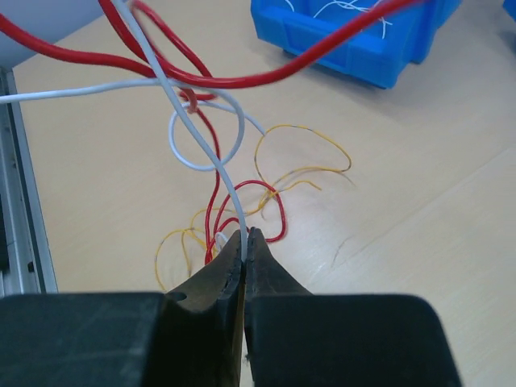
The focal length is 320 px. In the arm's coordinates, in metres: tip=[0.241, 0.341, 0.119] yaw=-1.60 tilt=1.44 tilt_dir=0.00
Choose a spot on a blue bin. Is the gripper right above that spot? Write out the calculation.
Blue bin: at (375, 56)
Spot straight below the gripper: (282, 292)
Error right in the image ≈ 0.091 m
Error up in the image ≈ 0.158 m
Image right, in the arm's axes = (cos(yaw), sin(yaw)) = (cos(-1.60), sin(-1.60)) = (-0.029, -1.000)
Image up, in the arm's axes = (-sin(yaw), cos(yaw)) = (1.000, -0.029)
Move = error right * image right + error up * image up = 0.091 * (-0.029, -1.000) + 0.158 * (1.000, -0.029) = (0.155, -0.096) m
Goal = tip + move = (0.241, 0.341) + (0.155, -0.096) = (0.396, 0.245) m
Distance to move = sqrt(0.155^2 + (-0.096)^2) = 0.182 m
Lined up (within 0.02 m)? 0.182 >= 0.02, so no
